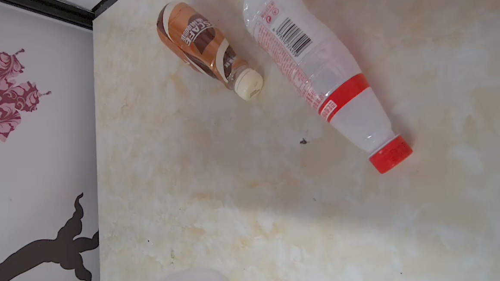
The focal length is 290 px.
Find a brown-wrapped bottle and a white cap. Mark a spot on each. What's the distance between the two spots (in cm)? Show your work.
Brown-wrapped bottle: at (196, 40), depth ≈ 35.0 cm
White cap: at (251, 82), depth ≈ 33.0 cm
Difference in the image plane ≈ 8.3 cm
Depth difference = 35.0 - 33.0 = 2.0 cm
Total distance = √(difference in the image plane² + depth difference²) = √(8.3² + 2.0²) = 8.5 cm
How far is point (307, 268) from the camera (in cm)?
32.0
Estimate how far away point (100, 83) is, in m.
0.65
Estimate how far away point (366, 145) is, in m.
0.25
